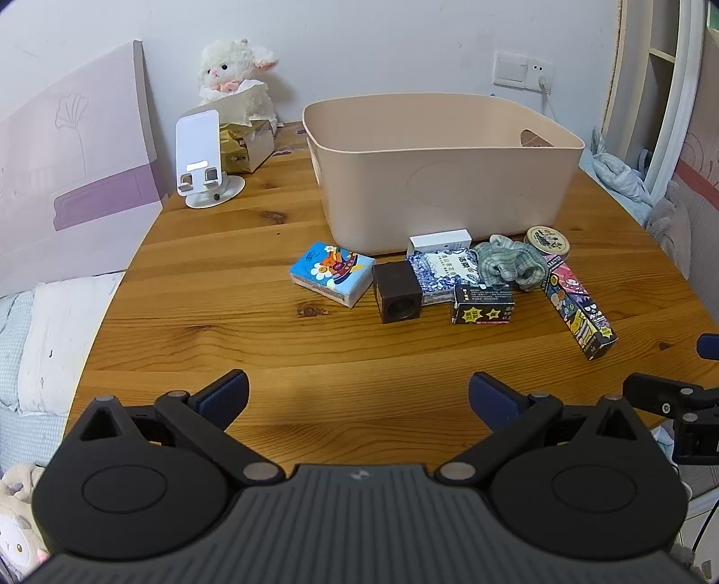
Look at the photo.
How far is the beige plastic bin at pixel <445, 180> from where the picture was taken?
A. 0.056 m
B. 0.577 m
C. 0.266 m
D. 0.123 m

C. 0.266 m

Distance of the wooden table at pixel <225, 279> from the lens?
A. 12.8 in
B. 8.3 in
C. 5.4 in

A. 12.8 in

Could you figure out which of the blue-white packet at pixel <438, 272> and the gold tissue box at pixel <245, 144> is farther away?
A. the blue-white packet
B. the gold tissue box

B. the gold tissue box

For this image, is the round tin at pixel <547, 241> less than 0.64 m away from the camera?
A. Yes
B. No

A. Yes

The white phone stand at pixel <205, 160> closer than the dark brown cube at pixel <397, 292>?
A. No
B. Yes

A. No

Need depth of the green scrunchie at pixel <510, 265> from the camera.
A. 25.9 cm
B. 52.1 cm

A. 25.9 cm

